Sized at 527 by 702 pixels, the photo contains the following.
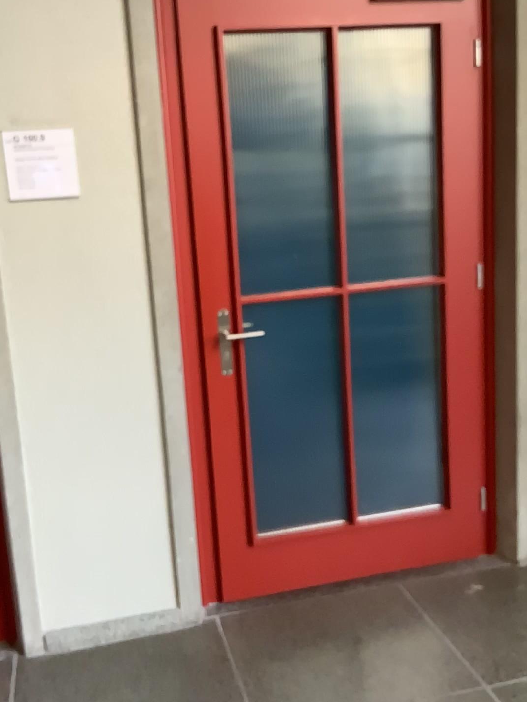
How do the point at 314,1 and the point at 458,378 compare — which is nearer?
the point at 314,1

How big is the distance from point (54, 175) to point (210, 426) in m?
1.00

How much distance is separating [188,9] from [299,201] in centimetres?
72

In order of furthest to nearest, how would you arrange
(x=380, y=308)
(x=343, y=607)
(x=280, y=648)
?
(x=380, y=308) → (x=343, y=607) → (x=280, y=648)

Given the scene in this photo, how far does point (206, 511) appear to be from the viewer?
113 inches

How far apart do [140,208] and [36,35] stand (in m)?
0.60

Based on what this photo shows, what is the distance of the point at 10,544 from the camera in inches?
103

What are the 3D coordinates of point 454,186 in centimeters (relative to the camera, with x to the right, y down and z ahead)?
(69, -60, 290)

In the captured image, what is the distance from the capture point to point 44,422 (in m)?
2.58

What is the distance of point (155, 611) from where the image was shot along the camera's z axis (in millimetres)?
2797

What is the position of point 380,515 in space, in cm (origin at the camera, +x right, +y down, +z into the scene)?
(44, 62, 307)

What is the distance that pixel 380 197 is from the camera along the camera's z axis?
3.02 m

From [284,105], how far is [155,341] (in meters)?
0.90

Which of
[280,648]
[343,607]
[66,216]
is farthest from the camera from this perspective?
[343,607]

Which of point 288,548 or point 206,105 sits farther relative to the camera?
point 288,548

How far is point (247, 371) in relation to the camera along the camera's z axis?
109 inches

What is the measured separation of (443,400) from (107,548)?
52.2 inches

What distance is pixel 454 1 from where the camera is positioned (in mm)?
2697

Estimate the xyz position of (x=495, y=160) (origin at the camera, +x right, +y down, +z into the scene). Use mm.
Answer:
(832, -685, 2874)

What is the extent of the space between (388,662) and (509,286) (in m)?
1.39

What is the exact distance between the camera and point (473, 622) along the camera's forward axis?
2724mm

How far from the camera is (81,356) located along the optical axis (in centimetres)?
256
